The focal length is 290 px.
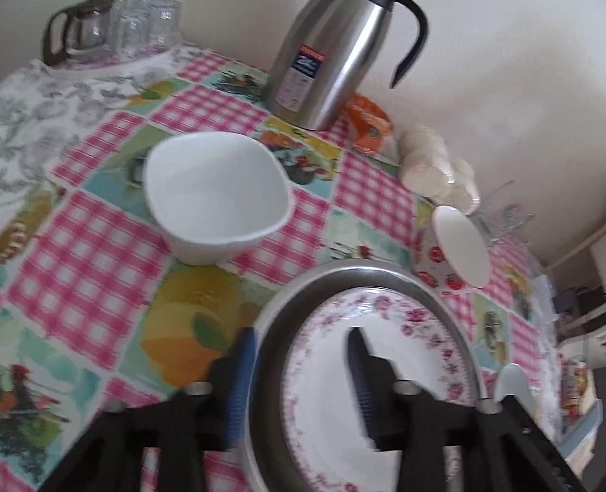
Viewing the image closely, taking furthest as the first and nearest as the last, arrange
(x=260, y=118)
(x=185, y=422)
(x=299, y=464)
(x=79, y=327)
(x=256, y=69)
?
1. (x=256, y=69)
2. (x=260, y=118)
3. (x=79, y=327)
4. (x=299, y=464)
5. (x=185, y=422)

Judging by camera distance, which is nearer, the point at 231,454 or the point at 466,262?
the point at 231,454

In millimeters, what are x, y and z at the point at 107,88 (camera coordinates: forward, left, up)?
(287, 275, 229)

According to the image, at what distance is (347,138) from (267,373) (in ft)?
1.248

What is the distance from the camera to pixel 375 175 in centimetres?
39.7

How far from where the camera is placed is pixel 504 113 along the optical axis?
41.6 cm

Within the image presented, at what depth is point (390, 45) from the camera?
0.397 meters

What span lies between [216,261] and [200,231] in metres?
0.039

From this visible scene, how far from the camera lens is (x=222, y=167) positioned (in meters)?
0.247

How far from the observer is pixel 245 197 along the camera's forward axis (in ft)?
0.842

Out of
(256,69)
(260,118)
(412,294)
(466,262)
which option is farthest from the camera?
(256,69)

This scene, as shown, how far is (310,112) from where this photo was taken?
0.373 m

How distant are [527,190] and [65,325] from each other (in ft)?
2.701

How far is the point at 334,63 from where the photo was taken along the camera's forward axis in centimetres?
30.8

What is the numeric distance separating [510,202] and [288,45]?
431 millimetres

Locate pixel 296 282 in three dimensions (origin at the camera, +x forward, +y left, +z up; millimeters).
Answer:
(190, 5, -25)

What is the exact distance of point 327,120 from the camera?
398 millimetres

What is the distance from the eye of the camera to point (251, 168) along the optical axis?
9.55 inches

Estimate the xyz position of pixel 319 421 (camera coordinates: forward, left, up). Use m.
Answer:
(0.163, -0.012, -0.117)

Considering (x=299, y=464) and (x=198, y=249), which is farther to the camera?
(x=198, y=249)

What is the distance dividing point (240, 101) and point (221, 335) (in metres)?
0.329

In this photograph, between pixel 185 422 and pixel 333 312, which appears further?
pixel 333 312

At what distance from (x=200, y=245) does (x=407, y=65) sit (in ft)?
1.094
